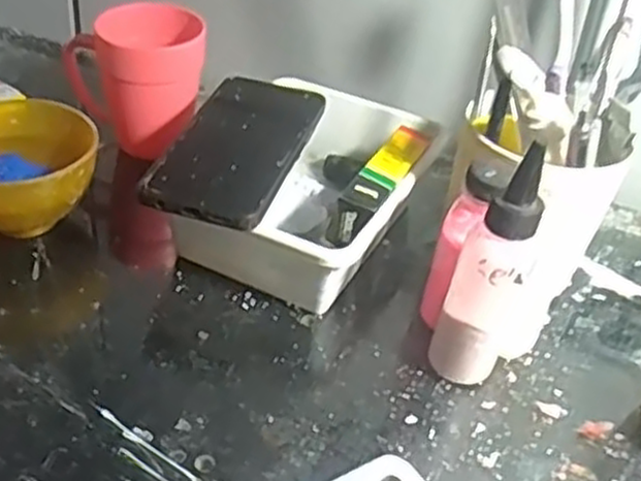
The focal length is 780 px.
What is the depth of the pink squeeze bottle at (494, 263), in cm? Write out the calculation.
Edge pixels: (541, 145), (458, 385)
Real size ≈ 13.6 cm
Size in the image = √((541 − 458)² + (385 − 145)²) = 254 px
Depth = focal length × real size / size in the image = 780 × 13.6 / 254 = 41.8 cm
